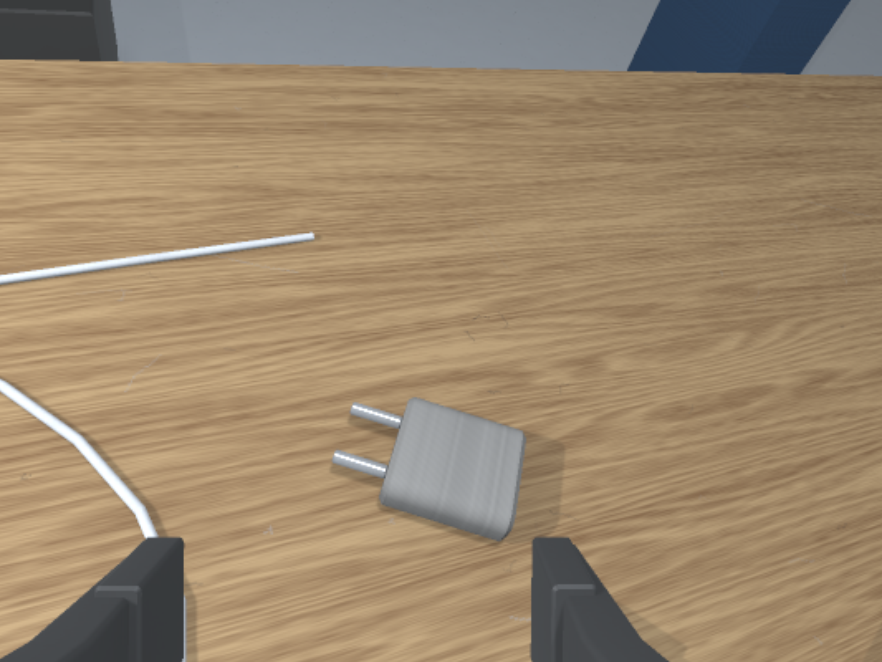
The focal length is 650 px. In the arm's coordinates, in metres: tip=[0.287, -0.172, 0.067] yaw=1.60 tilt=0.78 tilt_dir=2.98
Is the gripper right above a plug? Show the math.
Plug: pixel (447, 467)
Going straight down, the gripper lands: below the picture
Gap right in the picture: about 0.033 m
Gap up in the picture: about 0.061 m
Picture right, in the arm's axes = (cos(yaw), sin(yaw)) = (cos(1.60), sin(1.60)) = (-0.029, 1.000)
Picture up, in the arm's axes = (-sin(yaw), cos(yaw)) = (-1.000, -0.029)
Move = gap right * picture right + gap up * picture up = 0.033 * (-0.029, 1.000) + 0.061 * (-1.000, -0.029) = (-0.062, 0.031) m
Target = tip + move = (0.287, -0.172) + (-0.062, 0.031) = (0.225, -0.141) m
Length of the move = sqrt((-0.062)^2 + 0.031^2) = 0.069 m
Lined up (within 0.02 m)? 0.069 >= 0.02, so no
